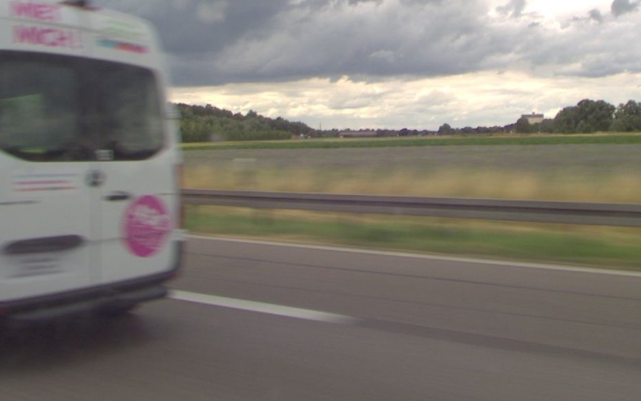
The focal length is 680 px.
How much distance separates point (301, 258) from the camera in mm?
9733

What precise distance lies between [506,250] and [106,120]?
5762 mm

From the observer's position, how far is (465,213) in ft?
33.1

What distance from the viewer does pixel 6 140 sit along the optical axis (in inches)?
166

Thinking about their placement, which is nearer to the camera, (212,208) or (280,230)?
(212,208)

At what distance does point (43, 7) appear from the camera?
13.9 ft

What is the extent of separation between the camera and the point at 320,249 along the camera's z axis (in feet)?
34.6

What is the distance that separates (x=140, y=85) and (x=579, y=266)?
586cm

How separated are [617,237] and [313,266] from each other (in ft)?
19.0

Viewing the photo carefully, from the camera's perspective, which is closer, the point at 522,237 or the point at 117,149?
the point at 117,149

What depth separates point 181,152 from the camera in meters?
4.67

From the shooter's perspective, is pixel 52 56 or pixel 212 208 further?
pixel 212 208

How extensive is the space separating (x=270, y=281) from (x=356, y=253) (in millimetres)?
2398

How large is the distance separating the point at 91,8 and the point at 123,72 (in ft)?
7.11

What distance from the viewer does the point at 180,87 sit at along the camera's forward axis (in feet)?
15.2

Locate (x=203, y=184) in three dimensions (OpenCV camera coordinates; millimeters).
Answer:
(-821, -113, 4919)

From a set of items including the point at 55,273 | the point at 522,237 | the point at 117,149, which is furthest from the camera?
the point at 522,237

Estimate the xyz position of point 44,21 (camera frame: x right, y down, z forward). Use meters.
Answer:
(-1.65, -1.04, 4.19)

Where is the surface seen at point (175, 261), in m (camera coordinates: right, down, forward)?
(-0.97, 0.39, 4.74)

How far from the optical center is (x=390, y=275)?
8.30 meters

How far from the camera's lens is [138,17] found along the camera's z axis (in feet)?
14.9

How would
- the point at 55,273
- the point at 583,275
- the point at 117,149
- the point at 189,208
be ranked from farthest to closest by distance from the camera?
1. the point at 583,275
2. the point at 117,149
3. the point at 189,208
4. the point at 55,273

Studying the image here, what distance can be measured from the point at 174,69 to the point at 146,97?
1.59 m
